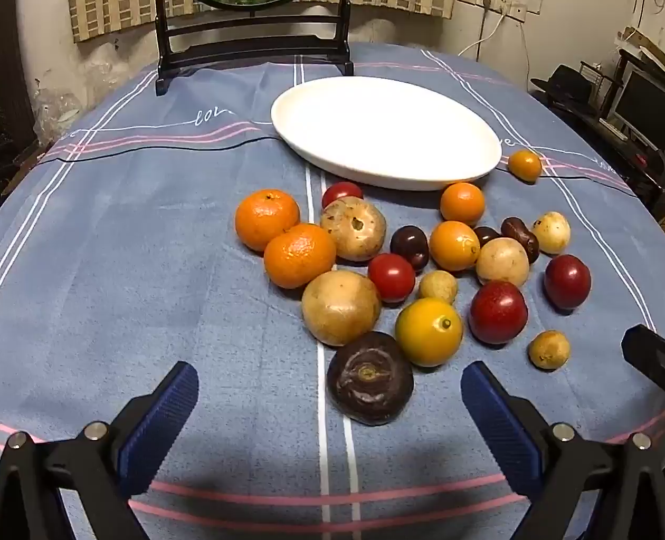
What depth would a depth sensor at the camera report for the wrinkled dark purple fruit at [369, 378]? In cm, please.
15.3 cm
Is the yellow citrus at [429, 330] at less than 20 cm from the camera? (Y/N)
Y
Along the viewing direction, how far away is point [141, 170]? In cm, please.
28.3 cm
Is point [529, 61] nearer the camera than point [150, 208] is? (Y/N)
N
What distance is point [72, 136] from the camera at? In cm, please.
32.0 cm
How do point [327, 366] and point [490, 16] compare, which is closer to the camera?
point [327, 366]
